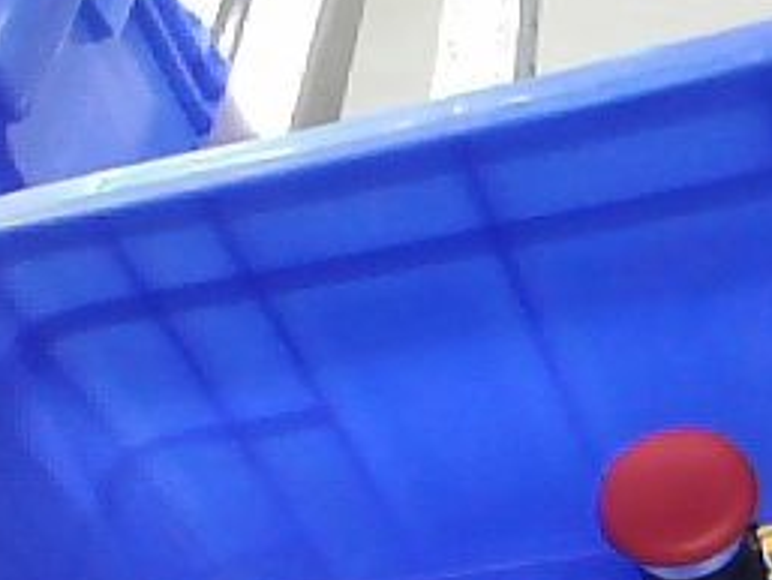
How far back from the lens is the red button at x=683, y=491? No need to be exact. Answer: 14 in.
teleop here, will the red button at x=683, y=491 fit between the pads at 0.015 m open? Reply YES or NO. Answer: NO.
